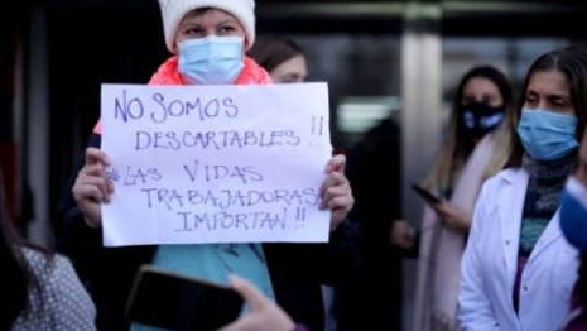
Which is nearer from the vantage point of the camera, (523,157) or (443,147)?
(523,157)

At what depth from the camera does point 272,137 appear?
305cm

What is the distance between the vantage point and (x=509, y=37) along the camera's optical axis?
7.19 metres

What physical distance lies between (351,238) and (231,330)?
1.04 m

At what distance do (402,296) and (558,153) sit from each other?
3.67 meters

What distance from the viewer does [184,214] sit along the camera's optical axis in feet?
9.79

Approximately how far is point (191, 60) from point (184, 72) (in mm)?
41

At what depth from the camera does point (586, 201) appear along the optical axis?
232cm

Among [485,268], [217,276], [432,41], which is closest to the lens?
[217,276]

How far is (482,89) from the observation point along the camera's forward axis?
541 cm

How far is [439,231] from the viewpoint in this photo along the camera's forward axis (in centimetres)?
548

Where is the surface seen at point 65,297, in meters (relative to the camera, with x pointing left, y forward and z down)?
(0.47, 2.43, 0.27)

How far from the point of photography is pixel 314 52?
7.19m

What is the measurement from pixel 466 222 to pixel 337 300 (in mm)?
1665

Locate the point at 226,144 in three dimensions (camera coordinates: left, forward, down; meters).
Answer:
(0.17, 3.05, -0.05)

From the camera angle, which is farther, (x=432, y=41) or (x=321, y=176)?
(x=432, y=41)

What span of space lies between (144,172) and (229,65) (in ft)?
1.16

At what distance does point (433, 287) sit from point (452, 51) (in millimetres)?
2016

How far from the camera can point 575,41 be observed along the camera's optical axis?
7.14m

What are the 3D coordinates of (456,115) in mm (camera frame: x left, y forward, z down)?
(-749, 5530, -229)

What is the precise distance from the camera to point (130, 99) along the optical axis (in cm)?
304

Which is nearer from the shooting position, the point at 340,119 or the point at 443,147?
the point at 443,147

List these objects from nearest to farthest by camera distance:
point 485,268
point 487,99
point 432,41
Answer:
1. point 485,268
2. point 487,99
3. point 432,41
